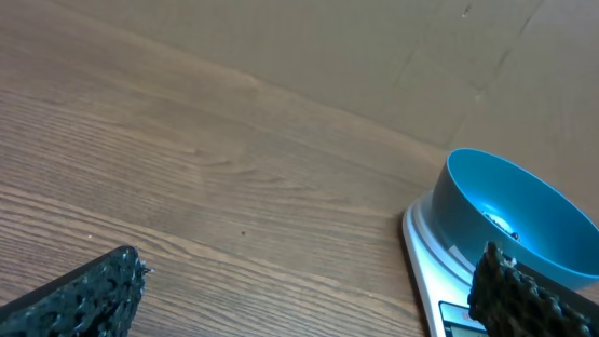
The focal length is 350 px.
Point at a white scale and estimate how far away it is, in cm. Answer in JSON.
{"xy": [444, 271], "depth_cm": 33.3}
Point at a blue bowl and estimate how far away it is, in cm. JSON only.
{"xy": [497, 205], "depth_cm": 41.7}
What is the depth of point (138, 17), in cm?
56.3
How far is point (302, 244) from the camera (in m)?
0.328
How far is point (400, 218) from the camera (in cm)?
41.9
